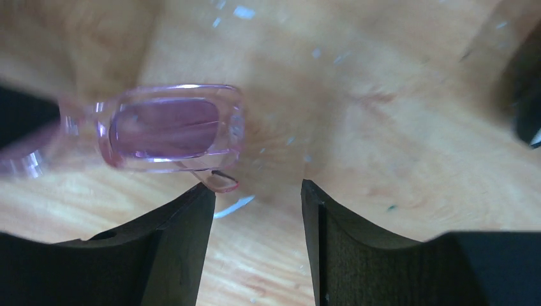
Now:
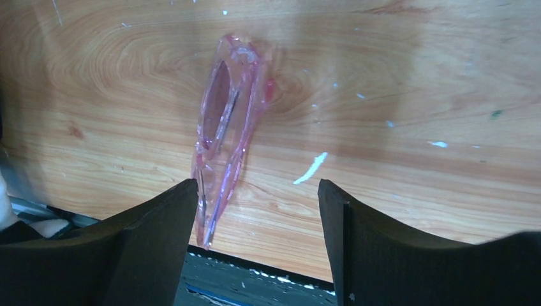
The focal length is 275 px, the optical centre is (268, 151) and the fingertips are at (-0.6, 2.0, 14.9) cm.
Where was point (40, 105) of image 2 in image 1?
out of view
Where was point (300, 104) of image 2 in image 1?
[251, 144]
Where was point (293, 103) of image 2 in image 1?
[246, 140]
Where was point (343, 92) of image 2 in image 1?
[294, 149]
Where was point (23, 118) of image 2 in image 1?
out of view
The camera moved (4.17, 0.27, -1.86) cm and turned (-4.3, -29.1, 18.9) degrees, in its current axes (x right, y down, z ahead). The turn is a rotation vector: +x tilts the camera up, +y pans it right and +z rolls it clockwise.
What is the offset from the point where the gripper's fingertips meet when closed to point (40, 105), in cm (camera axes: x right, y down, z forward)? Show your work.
In image 1: out of view, so can't triangulate
Estimated depth ≈ 23.7 cm
Right of the camera ≈ -19.9 cm
Down from the camera ≈ -4.0 cm
Offset = (right, down, depth) − fingertips = (-19.9, -4.0, 23.7) − (-0.6, 2.0, 14.9) = (-19.3, -6.0, 8.8) cm
Would closing now pinch that exact spot? no
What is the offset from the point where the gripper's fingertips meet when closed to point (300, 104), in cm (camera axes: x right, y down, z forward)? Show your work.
In image 1: (251, 144)
Lens distortion: small
Corrected for the turn = (251, 144) rotated by (4.3, 29.1, -18.9) degrees = (392, 103)
Disparity in x = 392 − 300 = 92 px
Pixels from centre = 392 − 268 = 124 px
Depth = (focal length × move right − pixels from centre × move ahead) ÷ disparity = (275 × 4.17 − 124 × (-1.86)) ÷ 92 = (1146.75 − (-230.64)) ÷ 92 = 1377.39 ÷ 92 = 15.0 cm
Right of the camera = (x − centre x) × depth ÷ focal length = (300 − 268) × 15.0 ÷ 275 = 1.7 cm
Down from the camera = (y − centre y) × depth ÷ focal length = (104 − 151) × 15.0 ÷ 275 = -2.6 cm
Offset = (right, down, depth) − fingertips = (1.7, -2.6, 15.0) − (-0.6, 2.0, 14.9) = (2.3, -4.6, 0.1) cm
Would closing now pinch that exact spot? no
